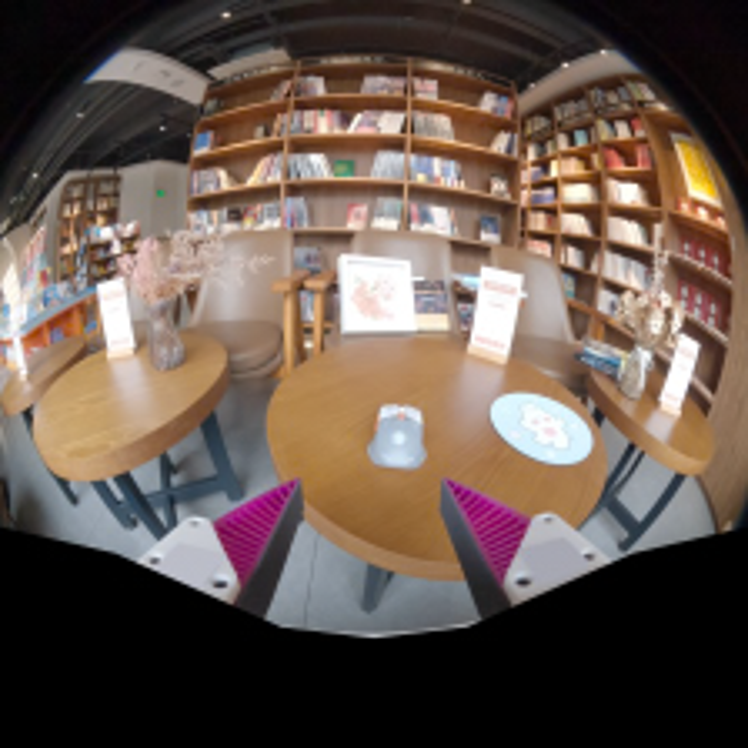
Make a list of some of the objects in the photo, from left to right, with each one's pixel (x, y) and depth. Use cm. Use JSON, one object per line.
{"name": "glass vase", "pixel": [165, 348], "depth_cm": 50.1}
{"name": "brown leather chair", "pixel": [252, 302], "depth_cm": 117.4}
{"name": "book", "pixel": [308, 258], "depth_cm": 194.1}
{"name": "book", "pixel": [342, 168], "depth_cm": 179.1}
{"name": "book", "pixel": [355, 212], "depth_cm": 199.5}
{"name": "white framed picture", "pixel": [375, 295], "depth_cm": 105.7}
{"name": "book", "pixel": [429, 295], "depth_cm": 114.3}
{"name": "book", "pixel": [489, 225], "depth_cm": 190.3}
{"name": "white sign stand", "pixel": [499, 292], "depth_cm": 61.3}
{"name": "brown leather chair", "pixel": [542, 332], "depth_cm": 123.3}
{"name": "round blue mouse pad", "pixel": [542, 429], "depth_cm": 42.4}

